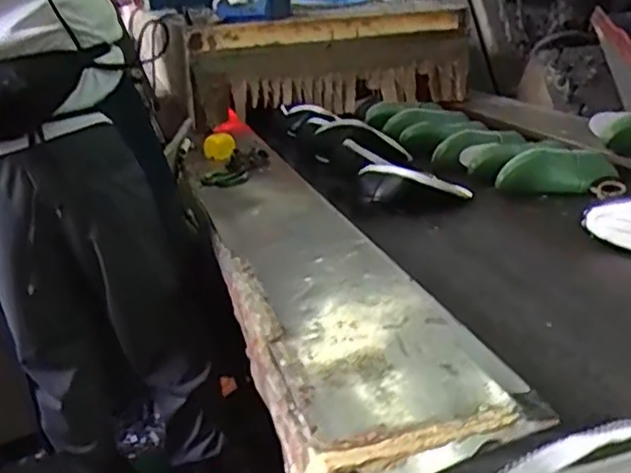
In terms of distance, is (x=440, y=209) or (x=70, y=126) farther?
(x=440, y=209)

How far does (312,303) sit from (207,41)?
1506 millimetres

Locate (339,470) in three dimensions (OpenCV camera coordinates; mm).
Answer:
(21, 203, 570)

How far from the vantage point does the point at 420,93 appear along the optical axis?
2.31m

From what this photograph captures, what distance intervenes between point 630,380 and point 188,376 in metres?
0.84

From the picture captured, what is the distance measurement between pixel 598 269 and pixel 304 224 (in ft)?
1.55

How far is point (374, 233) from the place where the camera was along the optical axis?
1235 mm

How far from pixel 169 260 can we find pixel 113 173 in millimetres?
215

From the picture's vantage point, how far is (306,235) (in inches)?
43.11

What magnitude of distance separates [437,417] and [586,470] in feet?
0.66

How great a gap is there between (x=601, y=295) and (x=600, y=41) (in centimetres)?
157.2

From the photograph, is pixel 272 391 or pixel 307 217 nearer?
pixel 272 391

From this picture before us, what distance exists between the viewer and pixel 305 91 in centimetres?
215.9

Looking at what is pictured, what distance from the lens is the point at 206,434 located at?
1.34 metres

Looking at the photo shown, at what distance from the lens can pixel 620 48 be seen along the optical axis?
2120 millimetres

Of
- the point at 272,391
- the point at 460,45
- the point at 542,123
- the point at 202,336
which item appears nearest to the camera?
the point at 272,391

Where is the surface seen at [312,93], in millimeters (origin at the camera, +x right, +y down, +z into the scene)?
(-9, -469, 2172)

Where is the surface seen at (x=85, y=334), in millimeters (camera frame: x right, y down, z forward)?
(-423, 179, 1204)

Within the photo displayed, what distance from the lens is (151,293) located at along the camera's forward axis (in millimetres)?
1234

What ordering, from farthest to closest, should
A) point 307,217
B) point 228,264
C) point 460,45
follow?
point 460,45, point 307,217, point 228,264

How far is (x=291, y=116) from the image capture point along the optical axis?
6.425 ft

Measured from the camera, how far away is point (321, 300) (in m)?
0.89
